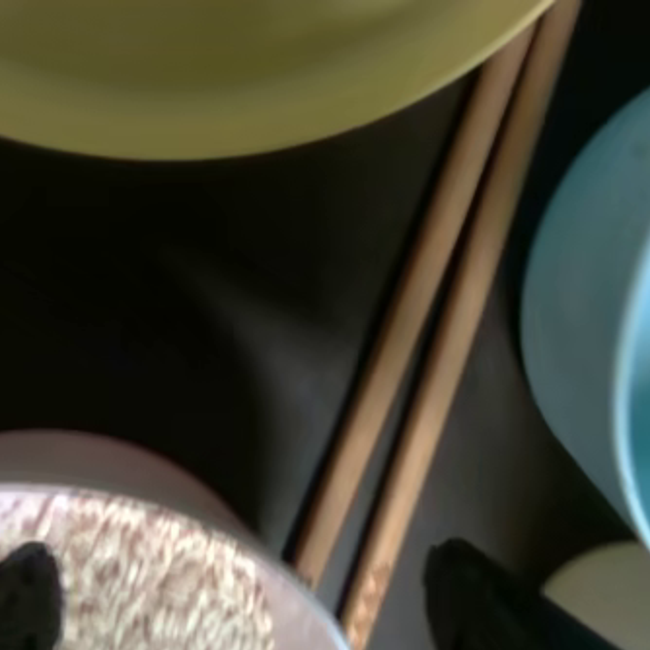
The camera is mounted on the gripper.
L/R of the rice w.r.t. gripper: Left.
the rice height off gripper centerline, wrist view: Down 0.034 meters.
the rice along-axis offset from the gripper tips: 0.016 meters.
